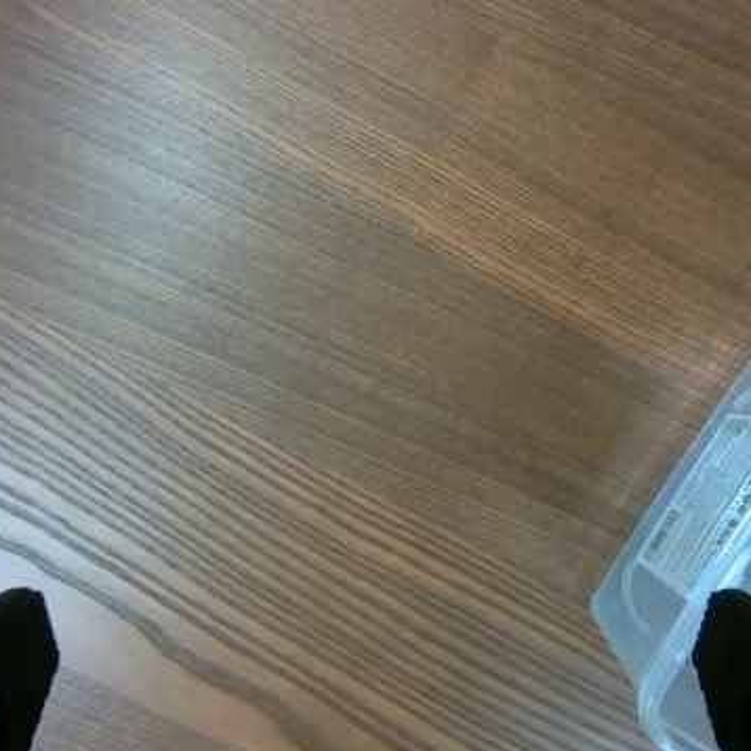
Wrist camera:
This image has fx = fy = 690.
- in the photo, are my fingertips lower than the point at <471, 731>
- no
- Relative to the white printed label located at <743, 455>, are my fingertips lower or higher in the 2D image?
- lower
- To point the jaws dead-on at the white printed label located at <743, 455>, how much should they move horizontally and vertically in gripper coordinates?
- 149mm to the right / 78mm down
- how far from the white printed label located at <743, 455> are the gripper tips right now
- 237mm
